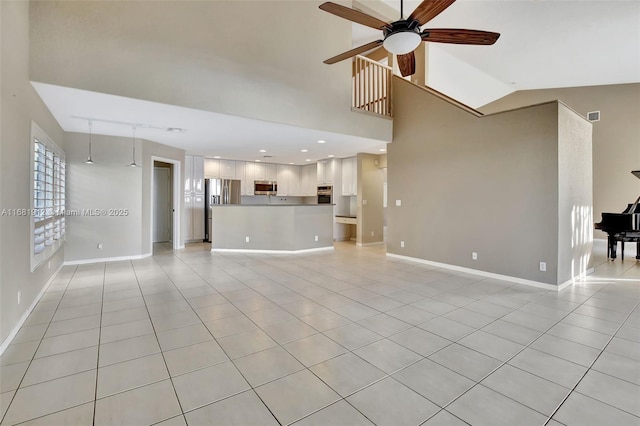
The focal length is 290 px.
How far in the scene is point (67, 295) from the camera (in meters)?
3.63

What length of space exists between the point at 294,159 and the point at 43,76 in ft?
20.1

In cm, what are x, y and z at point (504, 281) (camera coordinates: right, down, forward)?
(277, 103, 438)

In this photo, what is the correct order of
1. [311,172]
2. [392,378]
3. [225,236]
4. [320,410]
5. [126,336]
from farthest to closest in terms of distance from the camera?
[311,172] → [225,236] → [126,336] → [392,378] → [320,410]

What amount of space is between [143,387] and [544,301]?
164 inches

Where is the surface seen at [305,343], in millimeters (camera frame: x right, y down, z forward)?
(-120, 1084, 2430)

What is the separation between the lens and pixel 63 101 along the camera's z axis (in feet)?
12.1

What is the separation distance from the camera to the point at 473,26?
554 centimetres

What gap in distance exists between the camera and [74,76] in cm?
326

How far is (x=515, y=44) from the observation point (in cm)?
574

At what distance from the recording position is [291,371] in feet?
6.66

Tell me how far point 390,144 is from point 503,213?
8.89 ft

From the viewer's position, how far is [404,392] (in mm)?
1812

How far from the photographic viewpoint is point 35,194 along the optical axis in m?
3.35

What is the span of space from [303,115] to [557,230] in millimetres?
4068

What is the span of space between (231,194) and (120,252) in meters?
3.46

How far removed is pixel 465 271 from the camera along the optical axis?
4.95m

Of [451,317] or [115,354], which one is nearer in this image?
[115,354]

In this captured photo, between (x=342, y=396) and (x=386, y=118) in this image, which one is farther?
(x=386, y=118)

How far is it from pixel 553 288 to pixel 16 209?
6.19 meters

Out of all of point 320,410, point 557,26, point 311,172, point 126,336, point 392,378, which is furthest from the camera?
point 311,172

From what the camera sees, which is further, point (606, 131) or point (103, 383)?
point (606, 131)

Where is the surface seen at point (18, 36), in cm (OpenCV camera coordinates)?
(-280, -164, 272)
